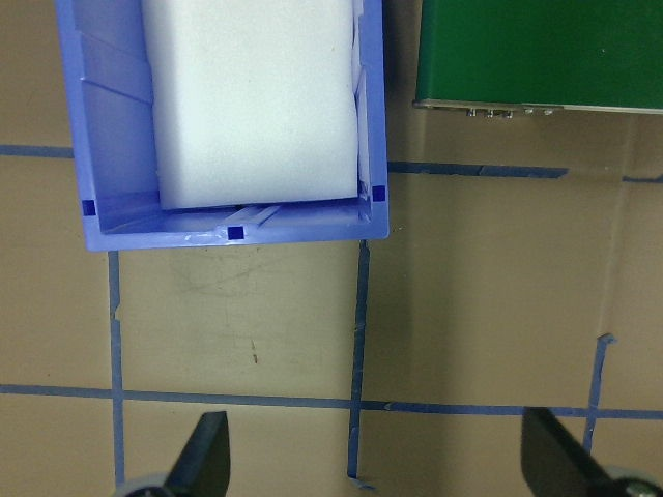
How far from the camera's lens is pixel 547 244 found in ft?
1.500

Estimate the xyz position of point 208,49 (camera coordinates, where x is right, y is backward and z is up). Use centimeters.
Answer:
(-10.5, -39.7, 16.5)

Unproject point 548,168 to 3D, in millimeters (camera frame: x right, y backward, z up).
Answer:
(197, -444, 75)

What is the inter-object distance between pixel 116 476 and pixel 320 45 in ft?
1.569

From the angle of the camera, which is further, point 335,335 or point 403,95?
point 335,335

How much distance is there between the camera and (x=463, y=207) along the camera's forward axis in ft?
1.482

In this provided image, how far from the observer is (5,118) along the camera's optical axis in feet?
1.454

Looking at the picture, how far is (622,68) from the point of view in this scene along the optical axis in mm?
364

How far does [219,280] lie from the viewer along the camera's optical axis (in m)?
0.467

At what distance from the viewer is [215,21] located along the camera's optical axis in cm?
39.3

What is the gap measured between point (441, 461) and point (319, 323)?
195 millimetres

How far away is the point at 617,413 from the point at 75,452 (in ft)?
1.847

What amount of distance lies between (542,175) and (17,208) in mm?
498

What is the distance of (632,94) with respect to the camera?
36.6 centimetres

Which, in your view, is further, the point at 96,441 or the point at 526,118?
the point at 96,441

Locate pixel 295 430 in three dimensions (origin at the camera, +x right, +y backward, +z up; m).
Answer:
(-0.041, -0.494, -0.187)

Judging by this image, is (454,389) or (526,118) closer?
(526,118)

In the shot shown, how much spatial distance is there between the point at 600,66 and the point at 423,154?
153 mm

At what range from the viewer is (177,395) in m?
0.488

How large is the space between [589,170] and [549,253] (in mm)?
84

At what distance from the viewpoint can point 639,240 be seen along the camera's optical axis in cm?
45.6
